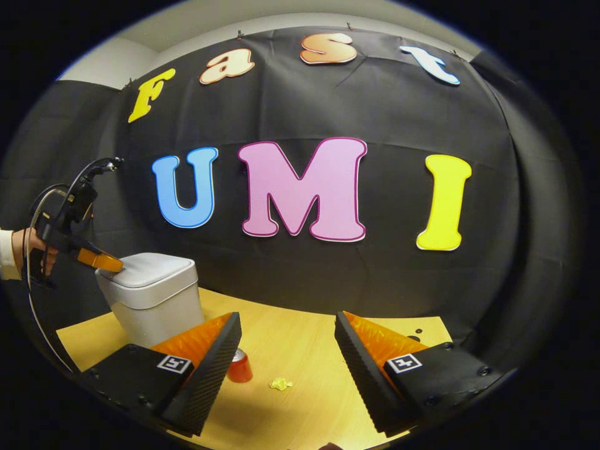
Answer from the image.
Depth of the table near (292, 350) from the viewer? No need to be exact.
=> 46 centimetres
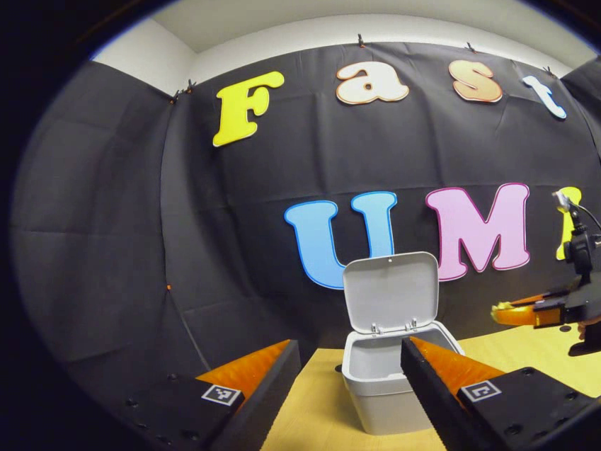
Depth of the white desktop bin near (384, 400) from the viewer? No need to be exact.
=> 28 centimetres
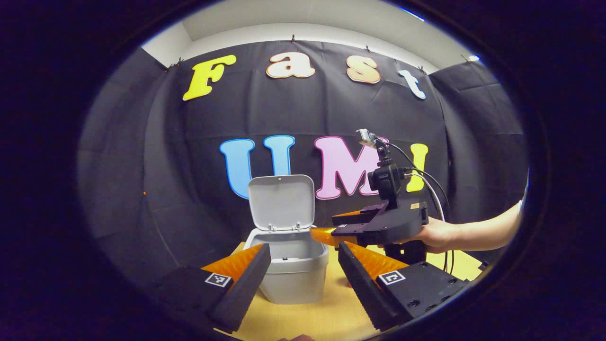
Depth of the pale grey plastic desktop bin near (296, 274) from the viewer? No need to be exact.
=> 32 centimetres
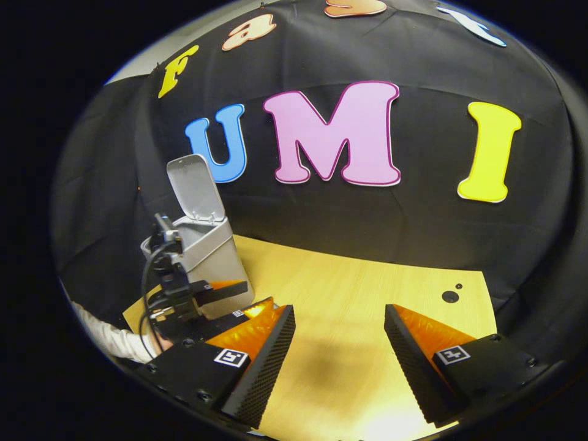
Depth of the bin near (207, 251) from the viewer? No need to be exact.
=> 39 centimetres
